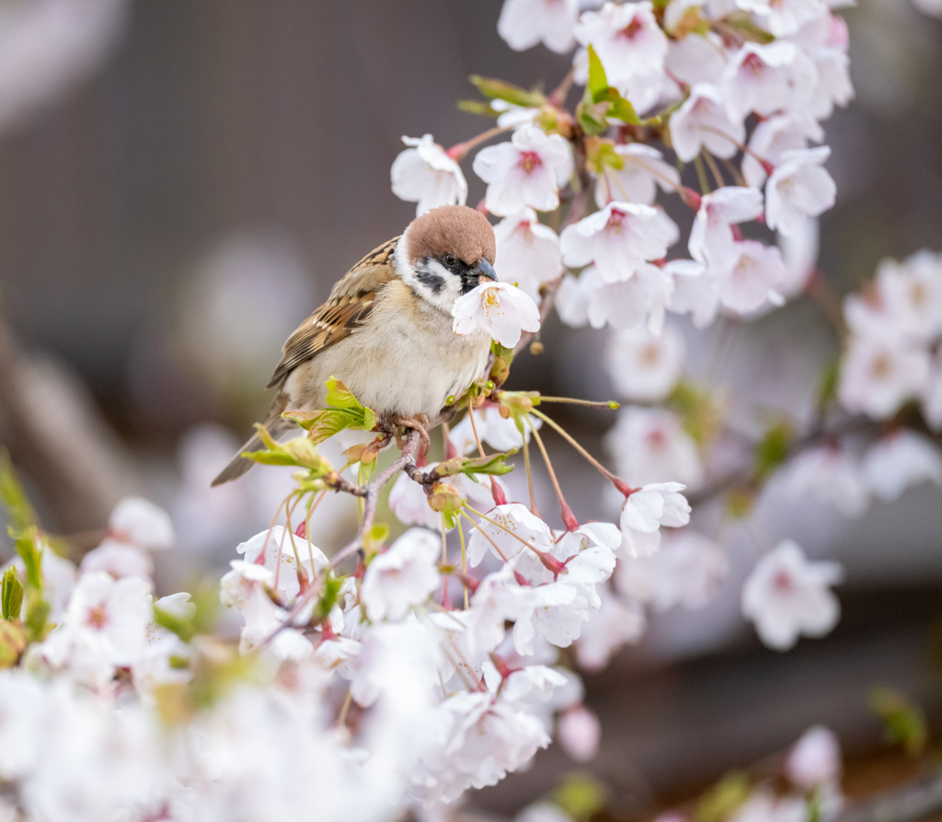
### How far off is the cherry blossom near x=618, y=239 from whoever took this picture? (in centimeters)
38.0 cm

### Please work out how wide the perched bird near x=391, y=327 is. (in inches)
2.1 in

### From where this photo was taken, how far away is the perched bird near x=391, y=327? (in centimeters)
45.4 cm

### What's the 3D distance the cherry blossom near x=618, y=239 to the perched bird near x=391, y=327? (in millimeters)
103 mm

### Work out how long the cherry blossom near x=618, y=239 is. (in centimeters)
3.2 cm

